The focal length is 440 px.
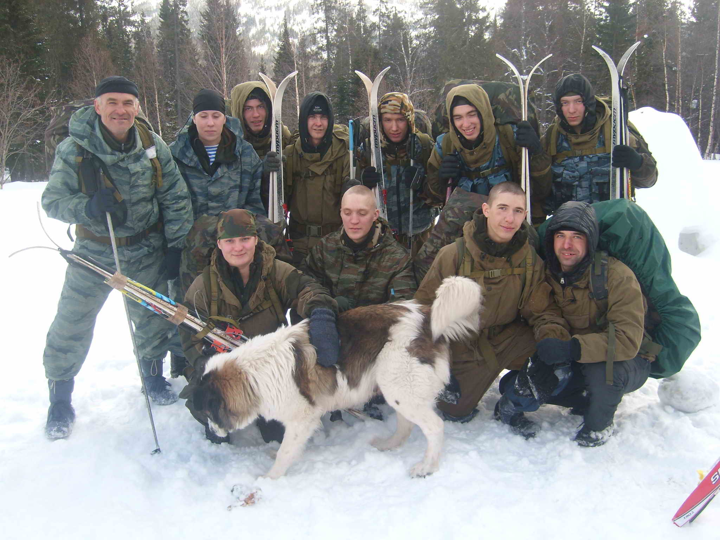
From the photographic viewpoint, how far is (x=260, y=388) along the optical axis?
2646 mm

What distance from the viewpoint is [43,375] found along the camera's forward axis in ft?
12.7

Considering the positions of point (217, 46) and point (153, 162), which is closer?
point (153, 162)

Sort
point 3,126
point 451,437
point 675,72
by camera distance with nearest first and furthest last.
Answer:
point 451,437 < point 3,126 < point 675,72

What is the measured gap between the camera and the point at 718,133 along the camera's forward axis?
2312cm

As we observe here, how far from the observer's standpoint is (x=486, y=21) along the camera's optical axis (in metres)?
25.4

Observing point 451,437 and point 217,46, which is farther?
point 217,46

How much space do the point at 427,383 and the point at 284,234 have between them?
2236 mm

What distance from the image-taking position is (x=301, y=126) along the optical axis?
4312mm

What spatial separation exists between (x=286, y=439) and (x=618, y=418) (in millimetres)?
2263

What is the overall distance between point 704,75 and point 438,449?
3199 cm

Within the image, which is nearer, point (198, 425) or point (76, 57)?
point (198, 425)

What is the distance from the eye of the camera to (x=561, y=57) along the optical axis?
2308 cm

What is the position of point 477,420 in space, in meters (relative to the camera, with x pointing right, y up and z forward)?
(0.85, -1.09, 3.18)

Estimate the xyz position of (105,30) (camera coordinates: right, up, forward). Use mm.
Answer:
(-17882, 16892, 30766)

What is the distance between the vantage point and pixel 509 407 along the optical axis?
3.03m

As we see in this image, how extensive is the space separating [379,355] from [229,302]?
117 centimetres

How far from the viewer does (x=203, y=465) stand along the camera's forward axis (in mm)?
2793

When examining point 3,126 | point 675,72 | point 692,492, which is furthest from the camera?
point 675,72

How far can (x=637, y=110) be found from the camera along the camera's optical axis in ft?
36.1

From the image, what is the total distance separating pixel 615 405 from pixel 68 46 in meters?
35.6

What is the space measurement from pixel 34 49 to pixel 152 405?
90.1ft

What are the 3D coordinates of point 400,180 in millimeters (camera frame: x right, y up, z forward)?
(438, 966, 4719)
